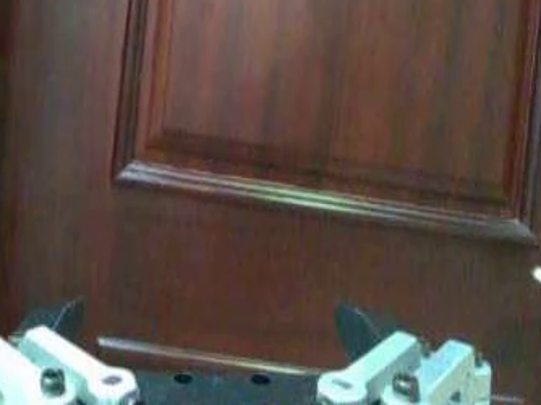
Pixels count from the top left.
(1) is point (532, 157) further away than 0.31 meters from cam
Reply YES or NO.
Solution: YES
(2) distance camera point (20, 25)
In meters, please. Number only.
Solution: 0.488
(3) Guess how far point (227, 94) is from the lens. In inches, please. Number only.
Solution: 21.4
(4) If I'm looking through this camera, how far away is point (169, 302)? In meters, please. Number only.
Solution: 0.551
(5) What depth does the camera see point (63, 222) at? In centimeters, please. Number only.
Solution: 52.3
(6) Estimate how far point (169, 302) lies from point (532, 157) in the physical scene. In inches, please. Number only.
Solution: 15.8
